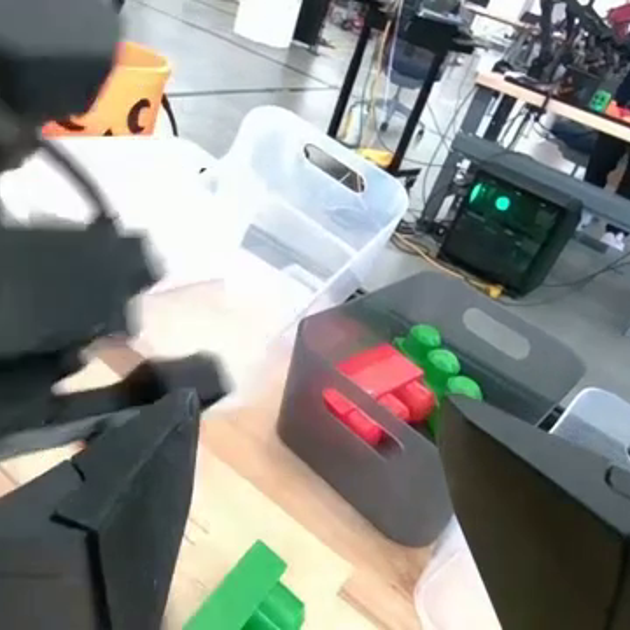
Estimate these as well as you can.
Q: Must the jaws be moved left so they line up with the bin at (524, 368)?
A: Nope
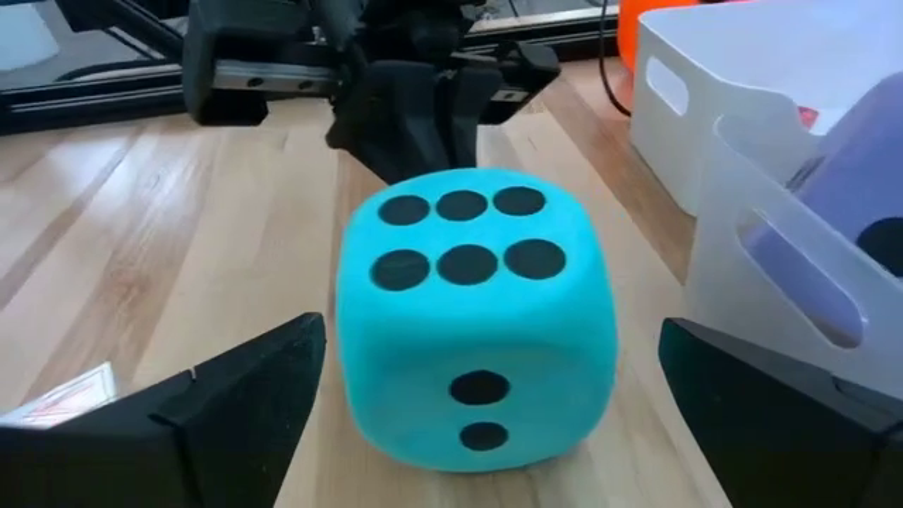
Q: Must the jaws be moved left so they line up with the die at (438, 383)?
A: Yep
